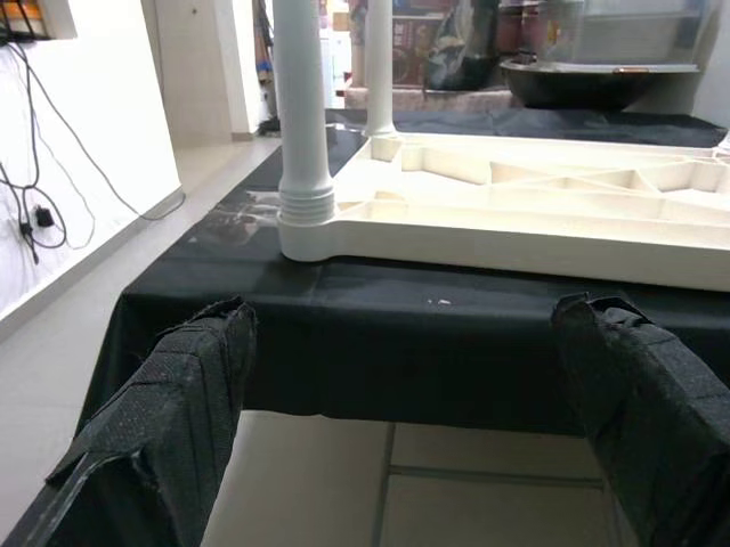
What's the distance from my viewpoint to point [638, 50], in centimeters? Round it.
92 cm
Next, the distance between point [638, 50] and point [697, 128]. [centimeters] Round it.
21 cm
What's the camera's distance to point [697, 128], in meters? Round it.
0.85 m
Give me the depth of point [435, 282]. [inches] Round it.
14 in
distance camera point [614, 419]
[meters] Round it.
0.08 m
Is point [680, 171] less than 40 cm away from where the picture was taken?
No
